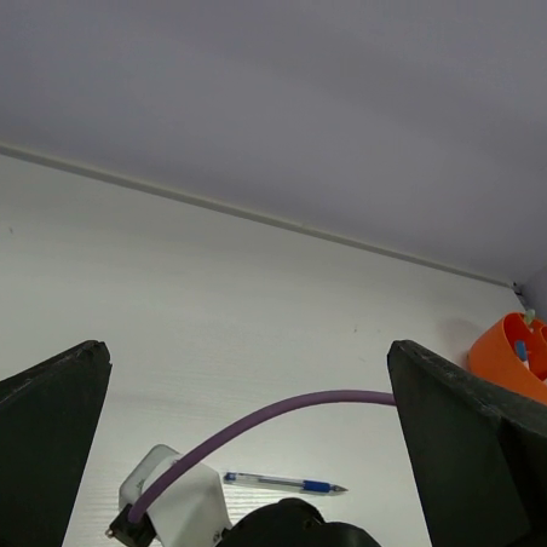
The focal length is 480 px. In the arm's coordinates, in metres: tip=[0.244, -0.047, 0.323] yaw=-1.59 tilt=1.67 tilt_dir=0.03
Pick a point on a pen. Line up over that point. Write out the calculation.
Pen: pixel (240, 478)
Spot straight below the gripper: (141, 514)
Error right in the image ≈ 0.115 m
Error up in the image ≈ 0.109 m
Image right, in the arm's axes = (cos(yaw), sin(yaw)) = (cos(-1.59), sin(-1.59)) = (-0.019, -1.000)
Image up, in the arm's axes = (-sin(yaw), cos(yaw)) = (1.000, -0.019)
Move = error right × image right + error up × image up = 0.115 × (-0.019, -1.000) + 0.109 × (1.000, -0.019) = (0.107, -0.117) m
Goal = tip + move = (0.244, -0.047) + (0.107, -0.117) = (0.351, -0.164) m
Distance to move = √(0.107² + (-0.117)²) = 0.159 m
Lined up before the move (within 0.02 m)? 0.159 ≥ 0.02, so no
